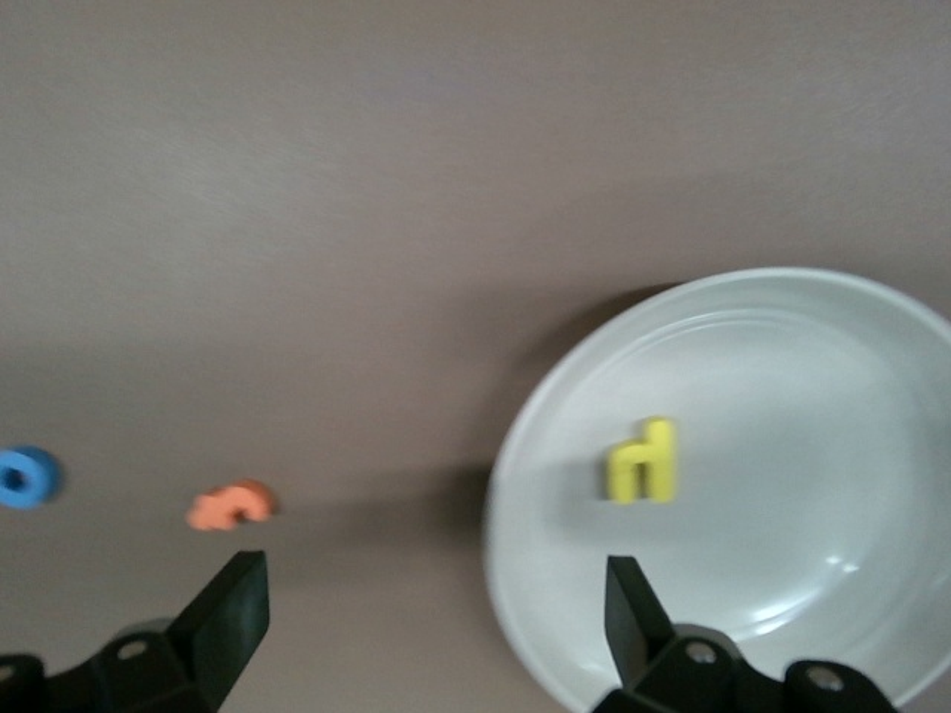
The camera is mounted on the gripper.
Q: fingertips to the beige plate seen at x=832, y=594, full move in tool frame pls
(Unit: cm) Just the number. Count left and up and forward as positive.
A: (-16.2, -5.0, 7.2)
